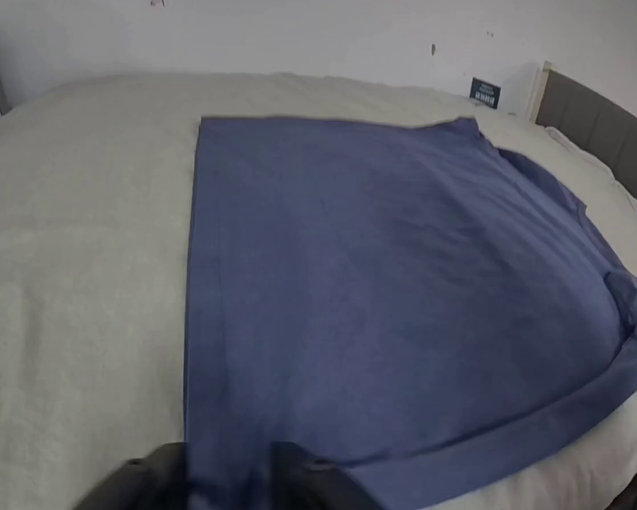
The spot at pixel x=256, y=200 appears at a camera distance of 27.7cm.
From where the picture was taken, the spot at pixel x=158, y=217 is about 24.7cm away.
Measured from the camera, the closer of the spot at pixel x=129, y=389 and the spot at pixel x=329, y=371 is the spot at pixel x=129, y=389.
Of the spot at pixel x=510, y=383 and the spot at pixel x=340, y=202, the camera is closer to the spot at pixel x=510, y=383.
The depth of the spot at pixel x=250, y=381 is 15.6cm.
